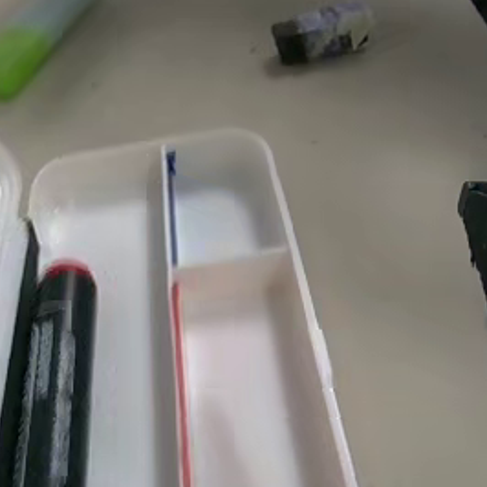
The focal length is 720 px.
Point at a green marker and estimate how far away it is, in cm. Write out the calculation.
Location: (19, 48)
Opposite edges: (15, 18), (52, 49)
Apparent size = √((52 − 15)² + (49 − 18)²) = 48 px
Physical size ≈ 2.2 cm
Distance from the camera = focal length × physical size / apparent size = 720 × 2.2 / 48 = 33.0 cm
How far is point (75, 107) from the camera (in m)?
0.29
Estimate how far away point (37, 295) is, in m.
0.20
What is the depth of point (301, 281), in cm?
19.4
